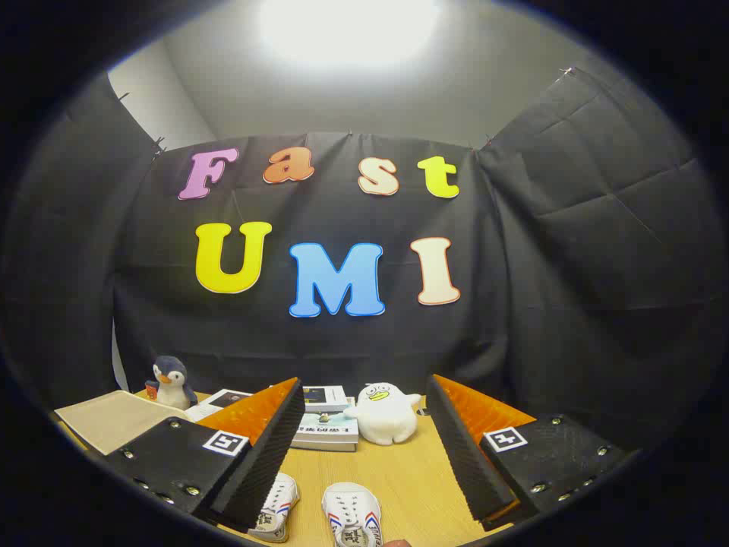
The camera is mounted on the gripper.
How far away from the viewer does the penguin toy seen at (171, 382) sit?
Close to 44.5cm.
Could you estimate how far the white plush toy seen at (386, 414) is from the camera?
Somewhere near 47.8cm.
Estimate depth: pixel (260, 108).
I'd say 160.6cm.
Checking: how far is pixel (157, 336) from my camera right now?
The camera is 75.6cm from pixel (157, 336).
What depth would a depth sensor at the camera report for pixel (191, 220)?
Looks like 88.0cm.
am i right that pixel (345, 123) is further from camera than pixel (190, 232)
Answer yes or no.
yes
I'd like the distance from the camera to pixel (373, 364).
87.3cm or so.
